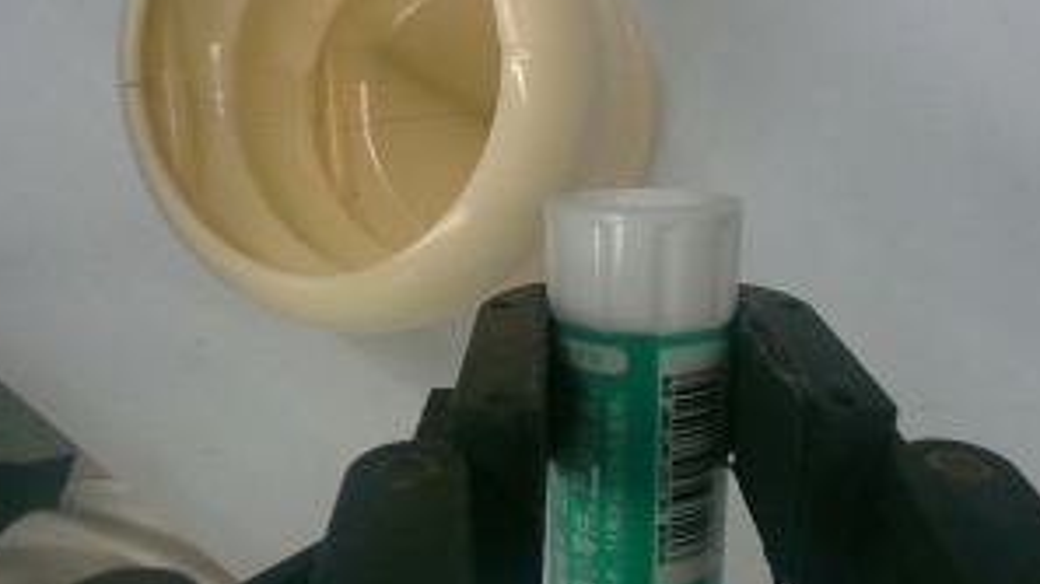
Give me a length estimate for the barcode. (Unit: millimeters)
20 mm

I want to know how far the barcode is from the camera. (Unit: millimeters)
86 mm

What's the distance to the glue stick from the camera position, in millimeters?
82 mm

